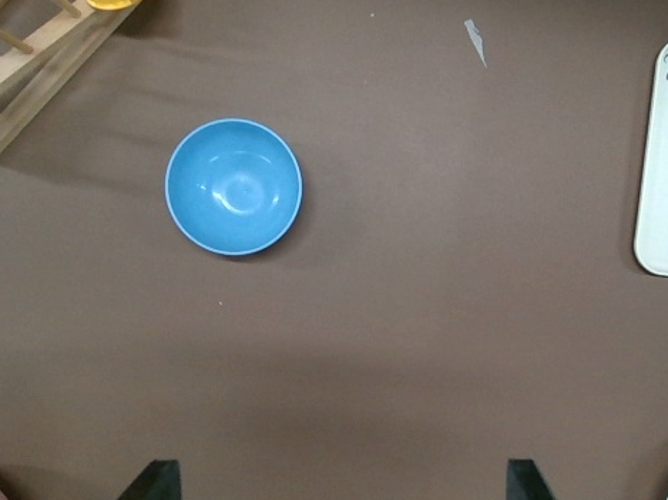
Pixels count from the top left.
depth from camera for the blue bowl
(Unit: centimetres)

58.0 cm

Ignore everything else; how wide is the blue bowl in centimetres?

13.3 cm

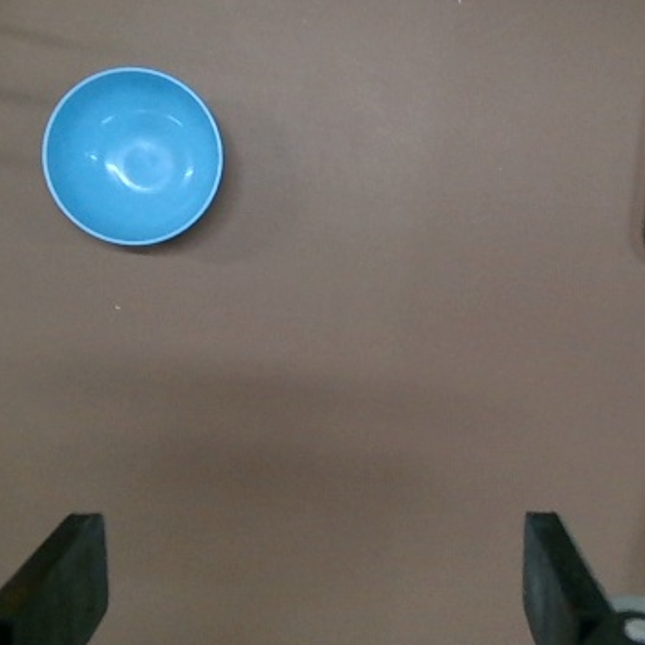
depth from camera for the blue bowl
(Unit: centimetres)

56.8 cm

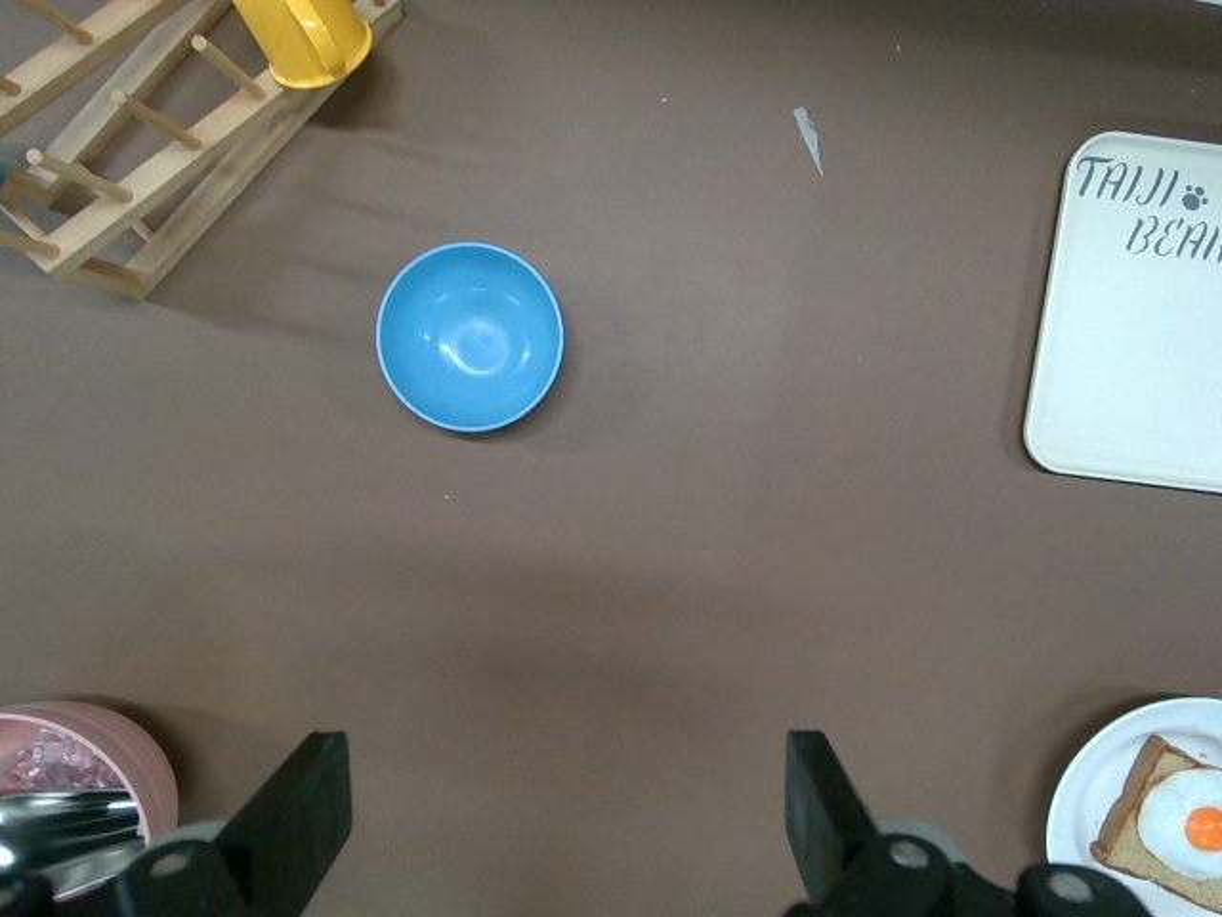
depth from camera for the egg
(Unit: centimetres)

57.2 cm

